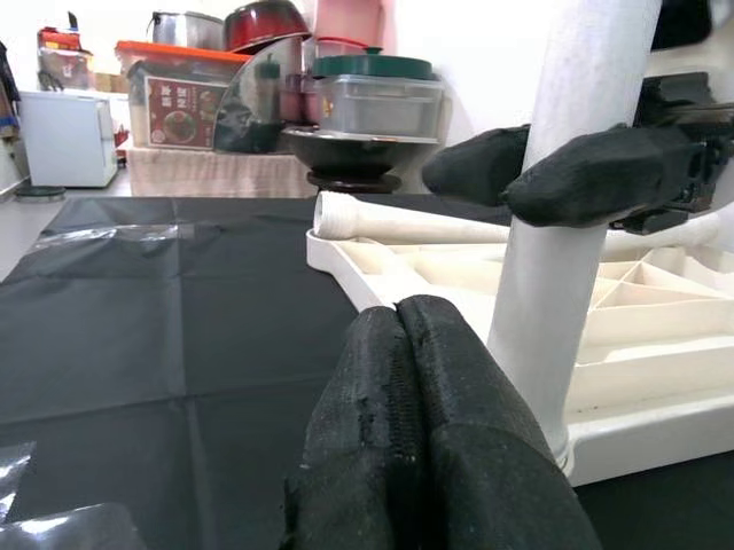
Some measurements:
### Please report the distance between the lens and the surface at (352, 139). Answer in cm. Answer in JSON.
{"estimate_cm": 103.2}

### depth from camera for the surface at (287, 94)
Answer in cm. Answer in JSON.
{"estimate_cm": 131.8}

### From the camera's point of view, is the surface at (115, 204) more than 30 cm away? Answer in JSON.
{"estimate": true}

